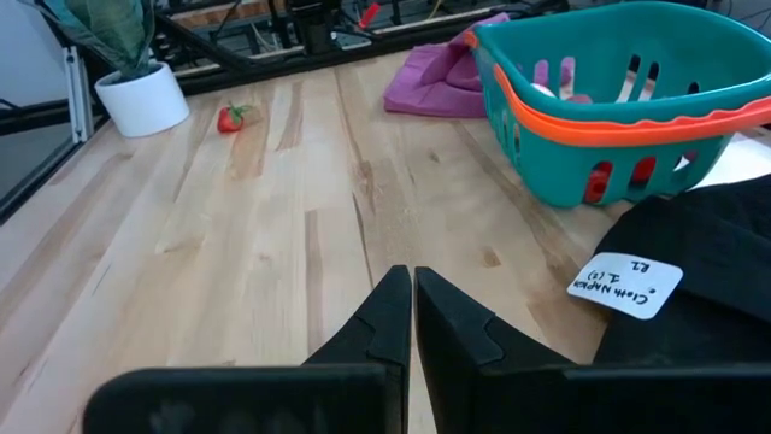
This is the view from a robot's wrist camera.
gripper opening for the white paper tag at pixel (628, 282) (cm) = 4.6
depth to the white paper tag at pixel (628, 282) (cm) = 20.8
